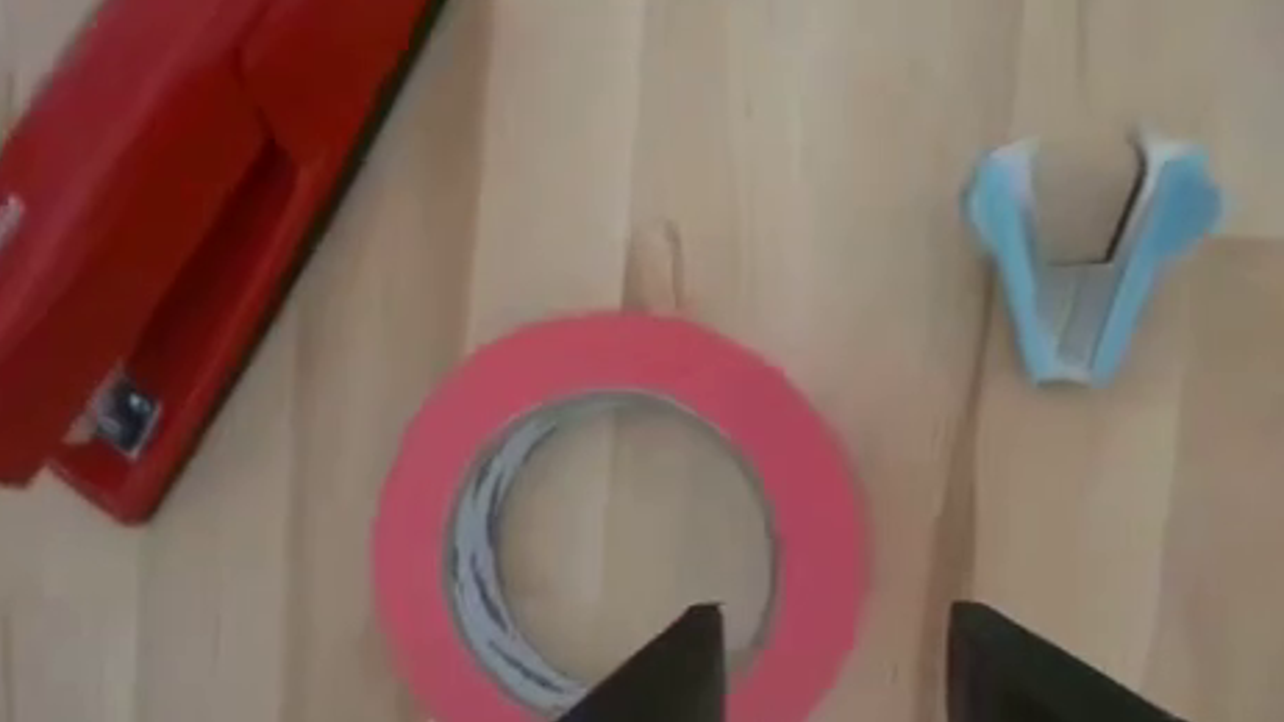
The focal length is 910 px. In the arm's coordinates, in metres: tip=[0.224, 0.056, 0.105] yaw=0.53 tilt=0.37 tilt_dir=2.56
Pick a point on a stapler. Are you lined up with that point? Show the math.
Stapler: at (107, 279)
Where the gripper would land: (880, 548)
Offset right in the image ≈ -0.172 m
Offset up in the image ≈ 0.063 m
Image right, in the arm's axes = (cos(yaw), sin(yaw)) = (cos(0.53), sin(0.53)) = (0.863, 0.506)
Image up, in the arm's axes = (-sin(yaw), cos(yaw)) = (-0.506, 0.863)
Move = offset right * image right + offset up * image up = -0.172 * (0.863, 0.506) + 0.063 * (-0.506, 0.863) = (-0.180, -0.033) m
New position = tip + move = (0.224, 0.056) + (-0.180, -0.033) = (0.044, 0.023) m
Distance to move = sqrt((-0.180)^2 + (-0.033)^2) = 0.183 m
Lined up (within 0.02 m)? 0.183 >= 0.02, so no
